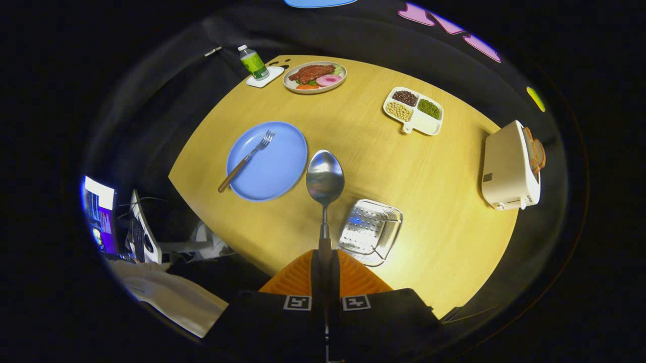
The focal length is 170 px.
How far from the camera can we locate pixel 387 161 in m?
0.324

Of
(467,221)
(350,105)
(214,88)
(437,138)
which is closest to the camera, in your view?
(467,221)

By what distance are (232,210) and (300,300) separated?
0.349m

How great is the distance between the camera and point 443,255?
0.252 metres

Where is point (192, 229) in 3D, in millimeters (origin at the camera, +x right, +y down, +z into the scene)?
(-909, 319, 798)

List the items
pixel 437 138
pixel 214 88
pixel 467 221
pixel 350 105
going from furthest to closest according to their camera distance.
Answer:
pixel 214 88
pixel 350 105
pixel 437 138
pixel 467 221

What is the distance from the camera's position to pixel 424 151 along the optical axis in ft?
1.034

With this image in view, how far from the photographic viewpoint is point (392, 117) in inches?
13.70

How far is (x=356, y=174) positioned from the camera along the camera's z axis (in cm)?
32.6

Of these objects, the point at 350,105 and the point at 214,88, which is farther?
the point at 214,88

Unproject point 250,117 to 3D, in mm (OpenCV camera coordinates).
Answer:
(-230, -242, 410)

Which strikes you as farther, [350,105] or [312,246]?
[350,105]

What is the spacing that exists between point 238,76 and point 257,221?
0.963m

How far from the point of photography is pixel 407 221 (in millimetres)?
286

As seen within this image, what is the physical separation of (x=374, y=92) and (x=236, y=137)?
1.360ft

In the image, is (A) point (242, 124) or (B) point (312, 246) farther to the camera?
(A) point (242, 124)

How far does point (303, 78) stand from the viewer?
1.283 ft

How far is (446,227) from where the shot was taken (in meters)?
0.267

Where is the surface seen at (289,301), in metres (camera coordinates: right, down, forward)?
(-0.018, 0.063, 0.061)

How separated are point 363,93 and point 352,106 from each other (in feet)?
0.236

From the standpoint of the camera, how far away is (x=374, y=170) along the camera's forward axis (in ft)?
1.058

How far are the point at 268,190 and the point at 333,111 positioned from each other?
270mm

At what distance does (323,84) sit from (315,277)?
1.648ft
